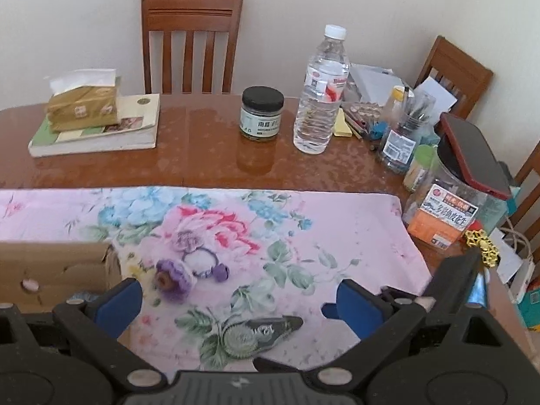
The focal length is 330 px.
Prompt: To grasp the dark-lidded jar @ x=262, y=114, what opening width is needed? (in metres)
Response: 0.069 metres or so.

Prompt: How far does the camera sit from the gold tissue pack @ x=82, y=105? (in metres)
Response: 0.482 metres.

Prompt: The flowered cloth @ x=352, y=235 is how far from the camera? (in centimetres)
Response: About 42.2 centimetres from the camera.

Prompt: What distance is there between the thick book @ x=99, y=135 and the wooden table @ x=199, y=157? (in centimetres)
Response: Best guess: 17.3 centimetres.

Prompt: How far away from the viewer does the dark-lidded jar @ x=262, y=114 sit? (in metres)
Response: Around 0.519 metres.

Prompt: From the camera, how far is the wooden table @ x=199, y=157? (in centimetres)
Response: It's about 51.7 centimetres away.

